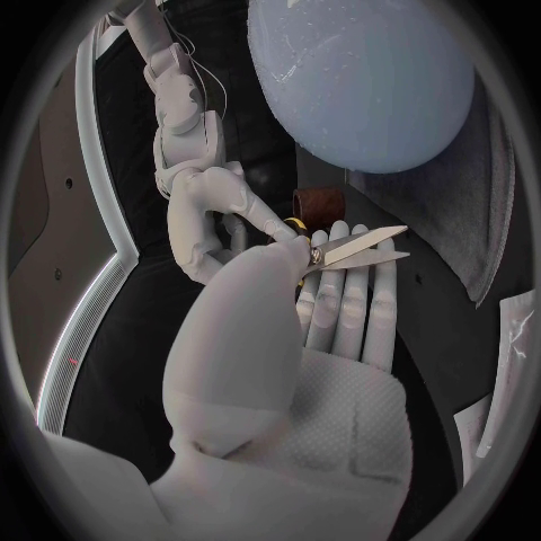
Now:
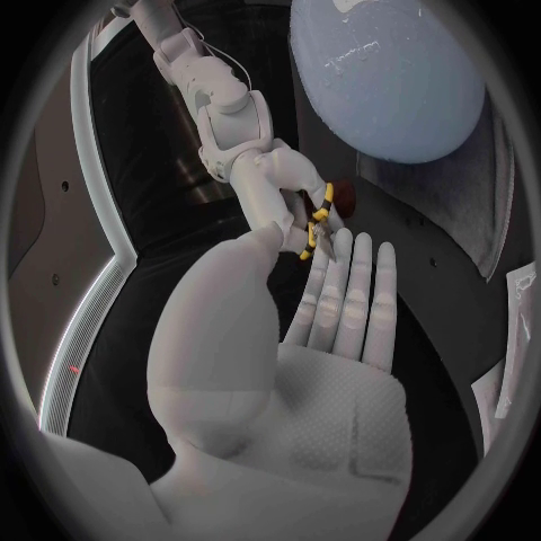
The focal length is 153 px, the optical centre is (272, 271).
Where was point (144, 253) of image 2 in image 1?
[146, 251]
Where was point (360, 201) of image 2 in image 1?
[349, 209]
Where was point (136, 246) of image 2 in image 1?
[138, 244]
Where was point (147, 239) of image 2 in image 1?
[148, 238]
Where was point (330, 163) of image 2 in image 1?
[323, 170]
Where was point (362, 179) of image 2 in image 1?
[351, 187]
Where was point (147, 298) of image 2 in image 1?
[146, 295]
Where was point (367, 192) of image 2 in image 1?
[356, 200]
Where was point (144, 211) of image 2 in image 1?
[146, 210]
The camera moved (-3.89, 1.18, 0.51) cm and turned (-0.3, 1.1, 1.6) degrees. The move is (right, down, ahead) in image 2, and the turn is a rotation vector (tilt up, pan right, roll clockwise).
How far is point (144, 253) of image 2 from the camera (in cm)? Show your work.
Same point in image 1: (146, 251)
Lens distortion: too large to triangulate
Depth ≈ 116.7 cm
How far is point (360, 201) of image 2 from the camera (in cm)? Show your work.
Same point in image 1: (349, 209)
Lens distortion: too large to triangulate
Depth ≈ 30.3 cm
